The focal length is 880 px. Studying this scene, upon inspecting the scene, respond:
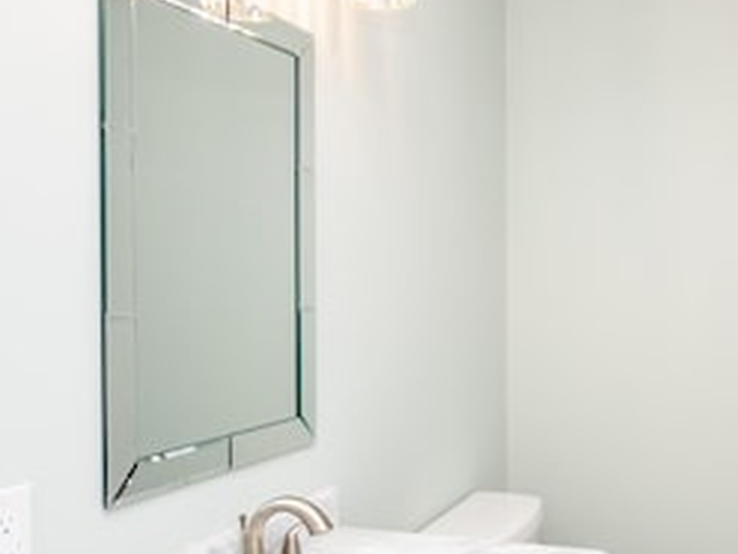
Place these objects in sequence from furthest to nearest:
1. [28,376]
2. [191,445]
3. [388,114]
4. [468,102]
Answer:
[468,102] → [388,114] → [191,445] → [28,376]

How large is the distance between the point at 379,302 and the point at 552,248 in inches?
33.8

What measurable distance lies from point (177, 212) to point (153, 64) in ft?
0.71

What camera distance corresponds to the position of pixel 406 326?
209cm

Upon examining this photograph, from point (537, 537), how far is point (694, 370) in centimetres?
67

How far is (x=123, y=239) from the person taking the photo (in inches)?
51.9

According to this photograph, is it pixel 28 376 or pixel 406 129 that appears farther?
pixel 406 129

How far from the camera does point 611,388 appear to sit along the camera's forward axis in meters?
2.54

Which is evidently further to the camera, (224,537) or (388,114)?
(388,114)

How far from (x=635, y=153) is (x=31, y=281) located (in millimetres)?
1827

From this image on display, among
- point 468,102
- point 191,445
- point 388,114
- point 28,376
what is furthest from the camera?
point 468,102

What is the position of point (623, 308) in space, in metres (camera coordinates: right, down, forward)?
(0.76, 0.09, 2.52)

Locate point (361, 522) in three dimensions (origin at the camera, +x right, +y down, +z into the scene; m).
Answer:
(0.00, 0.52, 1.88)

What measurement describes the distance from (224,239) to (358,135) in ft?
1.65

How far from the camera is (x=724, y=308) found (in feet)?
7.80

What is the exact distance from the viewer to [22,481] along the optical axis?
46.1 inches

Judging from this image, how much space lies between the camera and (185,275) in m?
1.44

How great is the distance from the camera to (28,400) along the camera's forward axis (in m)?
1.18

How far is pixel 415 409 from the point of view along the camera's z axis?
2.12 metres

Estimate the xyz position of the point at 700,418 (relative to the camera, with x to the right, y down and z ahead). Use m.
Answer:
(0.97, 0.41, 2.40)

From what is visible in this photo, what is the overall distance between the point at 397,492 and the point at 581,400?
0.81m

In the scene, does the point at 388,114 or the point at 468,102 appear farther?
the point at 468,102

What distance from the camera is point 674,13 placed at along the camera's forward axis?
247 centimetres
